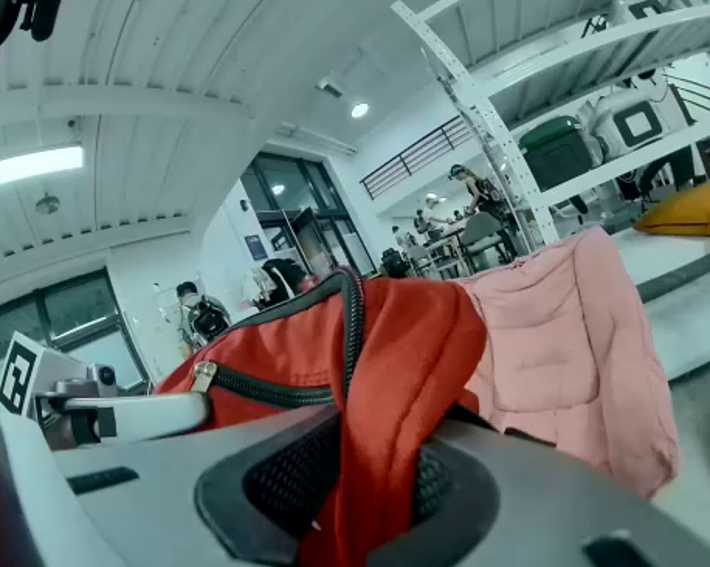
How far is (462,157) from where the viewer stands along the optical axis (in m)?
5.09

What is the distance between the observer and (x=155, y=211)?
2.28m

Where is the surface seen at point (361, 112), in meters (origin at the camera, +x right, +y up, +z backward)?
(0.182, 4.353, -5.236)

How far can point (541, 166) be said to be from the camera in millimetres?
713

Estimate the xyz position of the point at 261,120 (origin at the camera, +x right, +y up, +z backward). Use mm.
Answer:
(-831, 1472, -1786)

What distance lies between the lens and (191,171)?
2082mm

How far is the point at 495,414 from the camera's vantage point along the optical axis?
666 mm

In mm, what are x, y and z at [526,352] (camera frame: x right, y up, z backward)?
(592, -233, -685)

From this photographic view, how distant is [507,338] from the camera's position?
0.74 m

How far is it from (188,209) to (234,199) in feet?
3.48

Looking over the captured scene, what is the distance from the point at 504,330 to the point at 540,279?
0.22m

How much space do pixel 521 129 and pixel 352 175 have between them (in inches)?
239.53

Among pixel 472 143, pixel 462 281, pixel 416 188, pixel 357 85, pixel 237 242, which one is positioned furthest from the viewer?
pixel 416 188

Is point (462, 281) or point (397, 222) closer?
point (462, 281)

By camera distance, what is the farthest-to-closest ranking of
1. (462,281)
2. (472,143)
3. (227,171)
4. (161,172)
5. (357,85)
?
(472,143) → (357,85) → (227,171) → (161,172) → (462,281)

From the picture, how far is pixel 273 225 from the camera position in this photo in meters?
4.38

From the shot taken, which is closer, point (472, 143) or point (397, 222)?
point (472, 143)

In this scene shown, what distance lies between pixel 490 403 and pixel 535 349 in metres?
0.24

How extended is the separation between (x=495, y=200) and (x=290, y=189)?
4161mm

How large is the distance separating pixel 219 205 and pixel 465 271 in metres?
3.31

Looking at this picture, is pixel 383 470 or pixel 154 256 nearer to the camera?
pixel 383 470

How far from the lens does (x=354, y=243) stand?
590.8cm

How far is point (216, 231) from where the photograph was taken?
3153 mm
